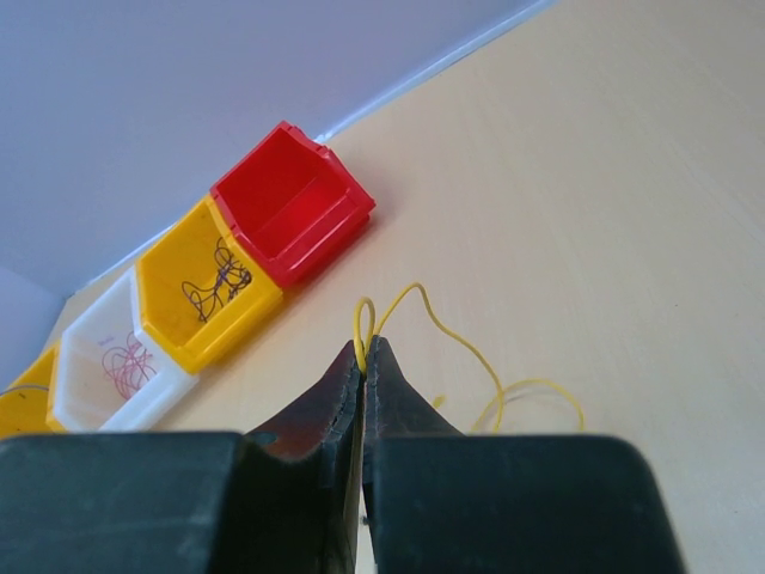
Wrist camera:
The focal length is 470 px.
### After flipping this image so top swaps with bottom, is the yellow plastic bin at (x=206, y=293) on the left or right?
Left.

### If the photo were rotated a quarter turn clockwise, would the white bin at (x=117, y=382) end up nearer the bottom or top?
Top.

### If the white bin at (x=117, y=382) gets towed away from the middle of the image, which side goes first, right or left?
Left.

